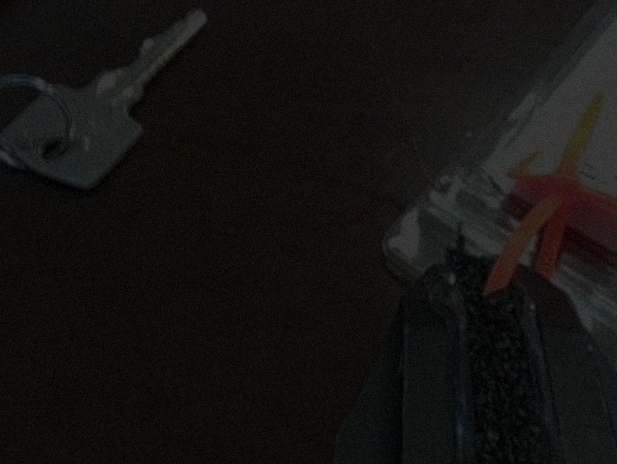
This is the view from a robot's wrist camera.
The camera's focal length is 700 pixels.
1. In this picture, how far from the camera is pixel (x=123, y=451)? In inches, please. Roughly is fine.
5 inches
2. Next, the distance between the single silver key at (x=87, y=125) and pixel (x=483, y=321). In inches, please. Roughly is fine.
4 inches
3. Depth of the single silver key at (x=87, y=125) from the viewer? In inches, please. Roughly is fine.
6 inches
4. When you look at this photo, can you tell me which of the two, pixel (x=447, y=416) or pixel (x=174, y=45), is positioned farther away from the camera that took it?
pixel (x=174, y=45)
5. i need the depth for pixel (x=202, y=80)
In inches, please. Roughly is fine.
7 inches
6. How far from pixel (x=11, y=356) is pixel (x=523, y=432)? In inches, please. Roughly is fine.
4 inches
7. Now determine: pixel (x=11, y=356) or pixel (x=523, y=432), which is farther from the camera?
pixel (x=11, y=356)
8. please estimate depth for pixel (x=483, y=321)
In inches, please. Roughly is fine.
3 inches
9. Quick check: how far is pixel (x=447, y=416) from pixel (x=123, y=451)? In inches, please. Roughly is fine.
3 inches
